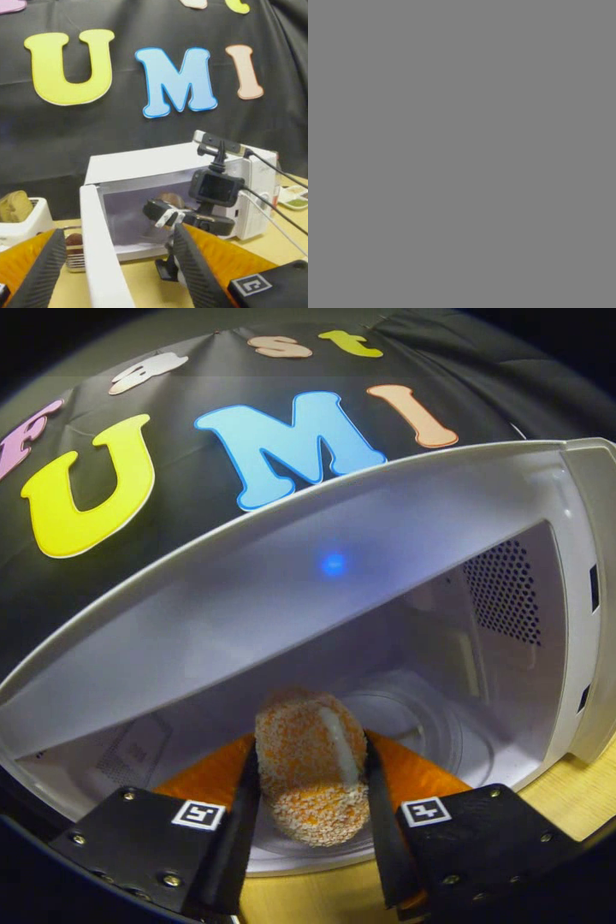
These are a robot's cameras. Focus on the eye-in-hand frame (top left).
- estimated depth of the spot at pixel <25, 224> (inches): 17.0
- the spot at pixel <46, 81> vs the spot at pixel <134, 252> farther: spot at pixel <46, 81>
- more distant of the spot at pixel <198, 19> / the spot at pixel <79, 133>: spot at pixel <198, 19>
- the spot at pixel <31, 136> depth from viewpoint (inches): 28.2
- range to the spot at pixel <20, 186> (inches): 28.2
